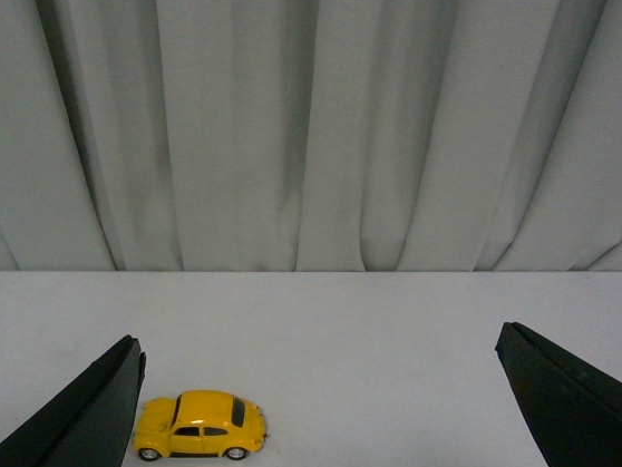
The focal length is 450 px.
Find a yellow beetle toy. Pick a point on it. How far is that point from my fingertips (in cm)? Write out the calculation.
Where the fingertips would meet: at (300, 339), depth ≈ 10.0 cm
Yellow beetle toy: at (200, 425), depth ≈ 33.0 cm
Ahead = object depth - fingertip depth = 33.0 - 10.0 = 23.0 cm
Right of the fingertips ≈ -5.7 cm
Down from the fingertips ≈ 11.6 cm
Total distance = sqrt(ahead^2 + right^2 + down^2) = sqrt(23.0^2 + (-5.7)^2 + 11.6^2) = 26.4 cm
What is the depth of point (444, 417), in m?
0.38
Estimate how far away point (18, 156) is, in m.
0.47
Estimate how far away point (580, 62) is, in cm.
40.7
